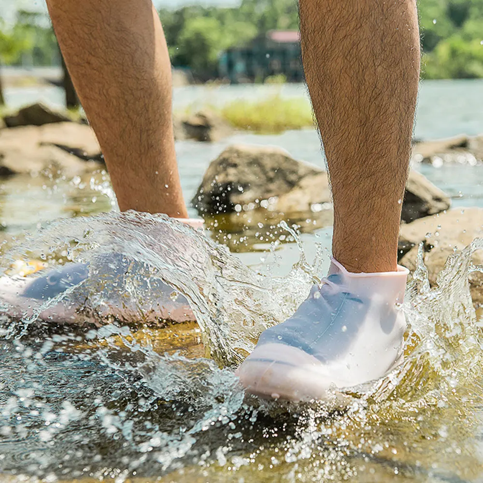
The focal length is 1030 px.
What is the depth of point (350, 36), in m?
1.237
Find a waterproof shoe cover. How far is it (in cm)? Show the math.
Location: (331, 338)
Opposite edges: (247, 390), (408, 272)
Size in pixels = sqrt((408 - 247)**2 + (390 - 272)**2) = 200 px
Real size ~ 24.1 cm
Distance from the camera = focal length * real size / size in pixels = 1030 * 24.1 / 200 = 124.1 cm
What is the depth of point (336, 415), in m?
1.177
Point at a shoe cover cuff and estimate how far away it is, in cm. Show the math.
Location: (374, 282)
Opposite edges: (329, 272), (405, 288)
Size in pixels = sqrt((405 - 329)**2 + (288 - 272)**2) = 78 px
Real size ~ 9.5 cm
Distance from the camera = focal length * real size / size in pixels = 1030 * 9.5 / 78 = 125.4 cm
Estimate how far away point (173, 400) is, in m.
1.225
